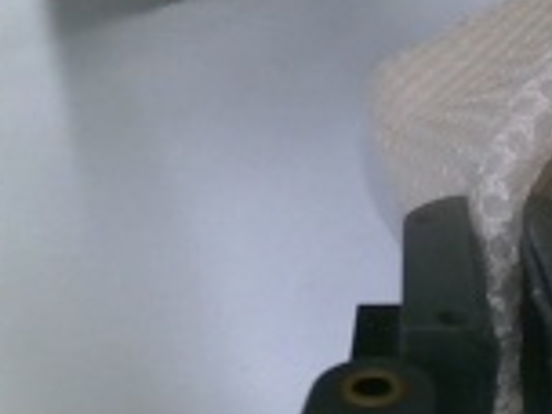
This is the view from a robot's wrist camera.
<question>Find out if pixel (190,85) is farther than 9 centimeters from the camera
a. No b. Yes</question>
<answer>b</answer>
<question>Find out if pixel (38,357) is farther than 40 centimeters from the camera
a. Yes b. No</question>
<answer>b</answer>
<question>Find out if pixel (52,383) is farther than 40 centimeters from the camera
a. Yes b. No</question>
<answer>b</answer>
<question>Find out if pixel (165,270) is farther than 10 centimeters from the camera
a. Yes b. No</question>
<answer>a</answer>
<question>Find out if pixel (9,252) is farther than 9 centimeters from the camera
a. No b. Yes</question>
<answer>b</answer>
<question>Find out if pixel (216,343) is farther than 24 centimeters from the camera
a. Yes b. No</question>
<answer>b</answer>
